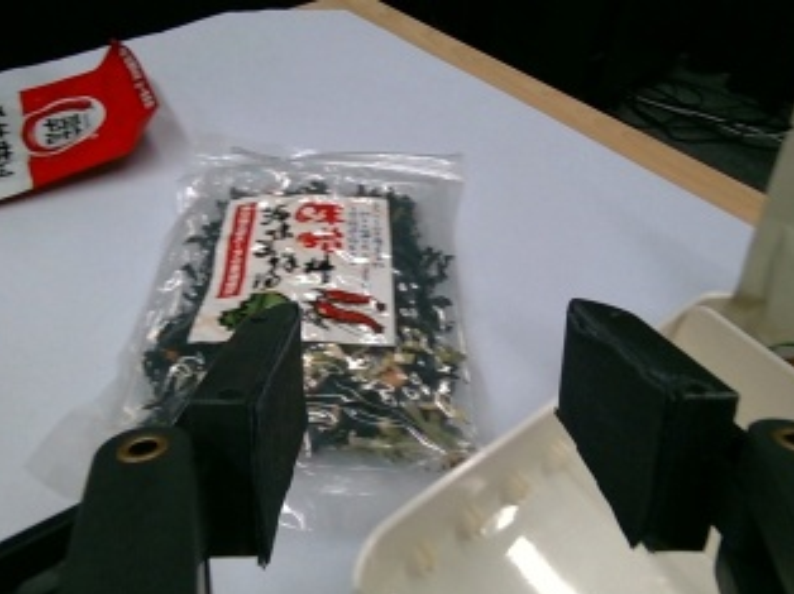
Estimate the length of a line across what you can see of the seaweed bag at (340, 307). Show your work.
Actual size ≈ 16.7 cm
Edges: (151, 296), (457, 314)
Size in the image = √((457 - 151)² + (314 - 296)²) = 307 px
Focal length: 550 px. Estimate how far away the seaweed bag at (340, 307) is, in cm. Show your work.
Distance = focal length · actual size / size in the image = 550 · 16.7 / 307 = 29.9 cm
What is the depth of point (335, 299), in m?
0.284
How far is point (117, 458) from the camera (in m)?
0.064
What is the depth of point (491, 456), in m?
0.200
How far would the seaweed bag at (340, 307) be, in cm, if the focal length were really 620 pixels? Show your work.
Distance = focal length · actual size / size in the image = 620 · 16.7 / 307 = 33.7 cm
